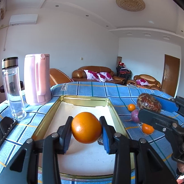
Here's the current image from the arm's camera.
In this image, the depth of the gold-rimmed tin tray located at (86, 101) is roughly 344 millimetres.
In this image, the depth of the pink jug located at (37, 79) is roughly 288 millimetres.
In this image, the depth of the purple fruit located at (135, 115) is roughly 262 millimetres.
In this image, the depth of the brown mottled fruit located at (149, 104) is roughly 86 millimetres.
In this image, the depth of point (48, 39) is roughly 1885 millimetres.
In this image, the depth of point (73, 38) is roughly 2402 millimetres.
